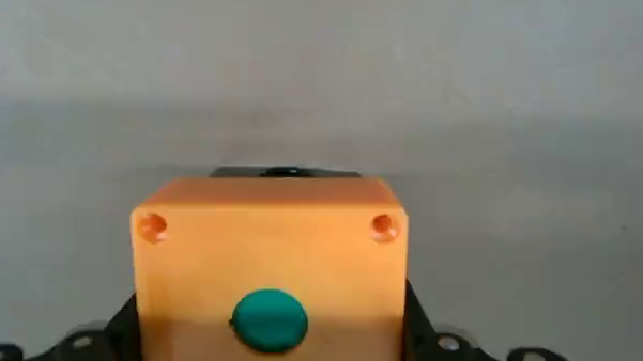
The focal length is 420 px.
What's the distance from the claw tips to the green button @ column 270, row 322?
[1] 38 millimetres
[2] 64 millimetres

1

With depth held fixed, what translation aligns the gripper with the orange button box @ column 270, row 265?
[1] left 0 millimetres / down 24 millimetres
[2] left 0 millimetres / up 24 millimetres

2

